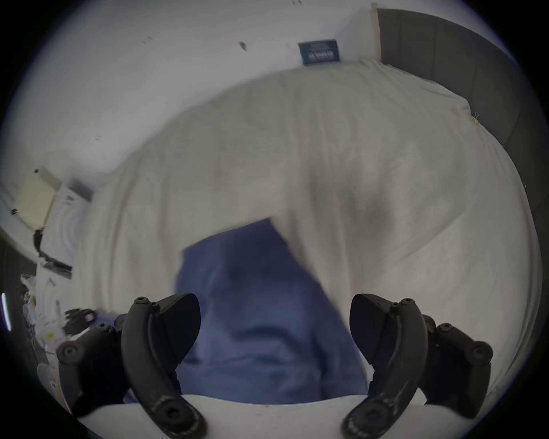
Input: What distance is the point at (334, 311) from the camera at (cm)? Reply in plain English.
Output: Depth: 12.3 centimeters.
Input: Where along the depth axis is the point at (347, 199), counting from the camera (cm)? Reply in plain English.
Output: The camera is 16.3 centimeters from the point at (347, 199).
Input: What's the camera's distance to the point at (308, 243) (cm)? Reply in plain English.
Output: 15.5 centimeters or so.
Input: What's the range from the camera to the point at (216, 97) (cm)? Reply in plain English.
Output: Depth: 42.2 centimeters.
